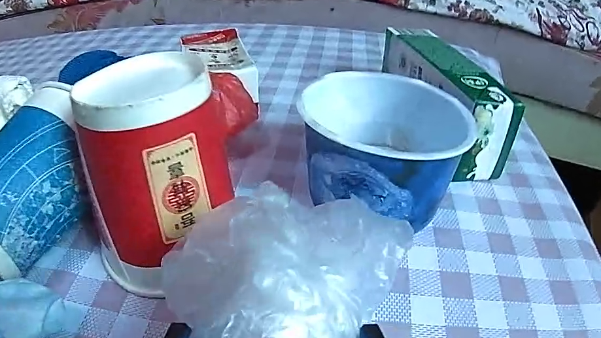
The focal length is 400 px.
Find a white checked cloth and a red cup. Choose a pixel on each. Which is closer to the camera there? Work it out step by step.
White checked cloth: at (501, 304), depth ≈ 14.9 cm
Red cup: at (149, 127), depth ≈ 12.0 cm
Comparison: 12.0 < 14.9
Answer: red cup
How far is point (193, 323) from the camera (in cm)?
11.0
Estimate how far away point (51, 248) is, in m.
0.18
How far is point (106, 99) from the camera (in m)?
0.13
